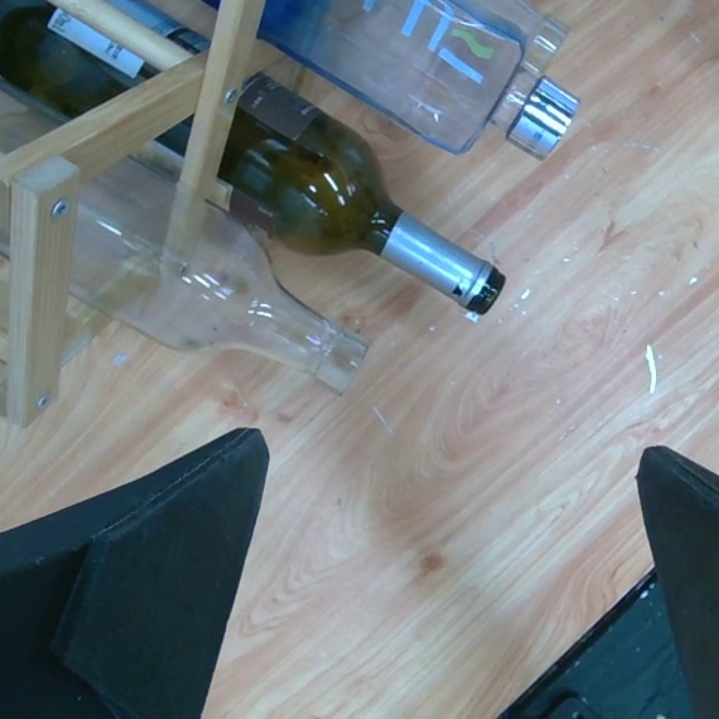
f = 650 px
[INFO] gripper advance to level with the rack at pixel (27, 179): 7.7 centimetres
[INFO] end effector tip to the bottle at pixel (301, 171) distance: 22.4 centimetres
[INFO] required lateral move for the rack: left
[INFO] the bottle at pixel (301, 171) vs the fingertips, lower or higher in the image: higher
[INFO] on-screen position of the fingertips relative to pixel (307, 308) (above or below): below
